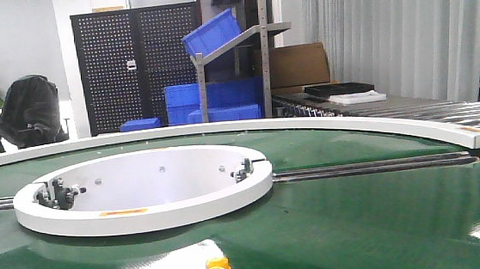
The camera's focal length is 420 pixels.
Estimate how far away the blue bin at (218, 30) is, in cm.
262.0
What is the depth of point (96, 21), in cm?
446.1
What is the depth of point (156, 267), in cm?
58.2
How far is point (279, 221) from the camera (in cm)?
72.2
